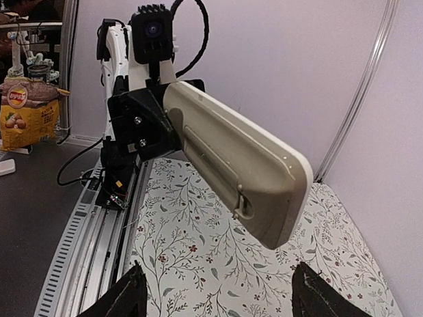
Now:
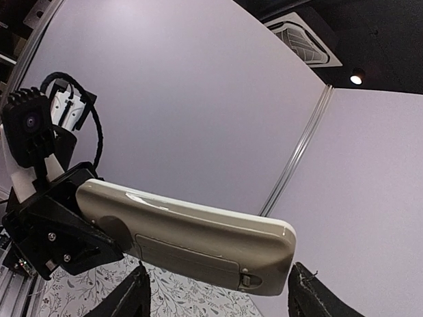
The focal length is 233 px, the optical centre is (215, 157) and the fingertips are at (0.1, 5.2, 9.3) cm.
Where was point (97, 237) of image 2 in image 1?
[162, 124]
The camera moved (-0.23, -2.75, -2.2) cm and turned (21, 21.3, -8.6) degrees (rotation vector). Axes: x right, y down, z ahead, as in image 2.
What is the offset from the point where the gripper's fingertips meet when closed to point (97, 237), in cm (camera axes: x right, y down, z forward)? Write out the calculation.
In image 1: (162, 124)
Lens distortion: too large to triangulate
Depth ≈ 11.6 cm
Right of the camera ≈ -6.7 cm
Down from the camera ≈ 4.6 cm
From the fingertips = (right, down, depth) − fingertips = (-6.7, 4.6, 11.6) − (0.1, 5.2, 9.3) = (-6.8, -0.6, 2.3) cm
If I closed now, would that point be between the fingertips? no
